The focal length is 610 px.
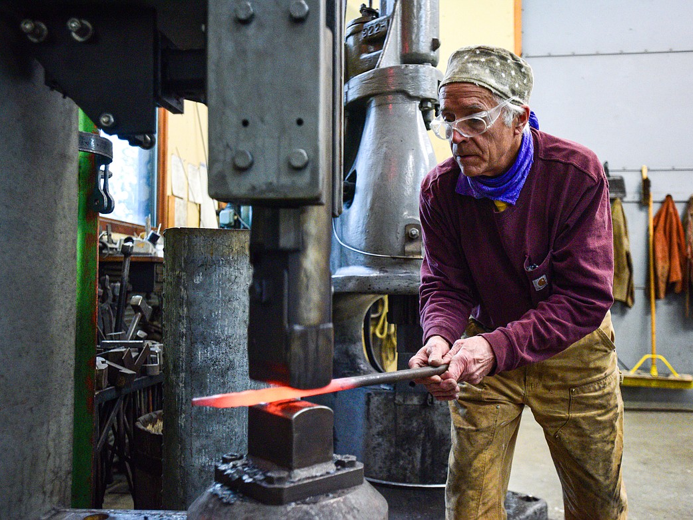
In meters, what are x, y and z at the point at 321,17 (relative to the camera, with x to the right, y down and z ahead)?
(-0.03, -0.30, 0.74)

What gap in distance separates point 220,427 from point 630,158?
4.65 meters

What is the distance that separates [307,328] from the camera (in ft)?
2.65

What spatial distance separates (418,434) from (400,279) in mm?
611

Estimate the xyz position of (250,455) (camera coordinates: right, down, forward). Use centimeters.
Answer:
(-15, 30, 94)

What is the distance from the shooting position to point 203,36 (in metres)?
0.98

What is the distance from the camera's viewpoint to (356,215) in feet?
7.62

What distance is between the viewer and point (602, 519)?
1613 mm

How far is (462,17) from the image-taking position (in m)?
4.81

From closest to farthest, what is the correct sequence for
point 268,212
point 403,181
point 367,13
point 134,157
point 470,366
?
point 268,212 → point 470,366 → point 403,181 → point 367,13 → point 134,157

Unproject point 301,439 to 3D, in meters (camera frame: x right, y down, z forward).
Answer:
(-0.06, 0.25, 0.86)

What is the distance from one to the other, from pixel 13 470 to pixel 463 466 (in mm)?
1092

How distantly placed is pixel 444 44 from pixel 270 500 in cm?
460

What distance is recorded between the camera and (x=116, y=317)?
2578 millimetres

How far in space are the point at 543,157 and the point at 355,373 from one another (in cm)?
124

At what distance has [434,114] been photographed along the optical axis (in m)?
2.41

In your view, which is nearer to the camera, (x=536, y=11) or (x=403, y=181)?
(x=403, y=181)

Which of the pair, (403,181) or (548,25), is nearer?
(403,181)

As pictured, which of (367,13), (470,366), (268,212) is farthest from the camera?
(367,13)

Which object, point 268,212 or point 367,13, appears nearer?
point 268,212

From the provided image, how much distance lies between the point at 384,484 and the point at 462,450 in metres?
0.78

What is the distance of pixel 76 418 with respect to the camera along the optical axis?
172 centimetres

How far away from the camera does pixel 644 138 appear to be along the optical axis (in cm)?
519
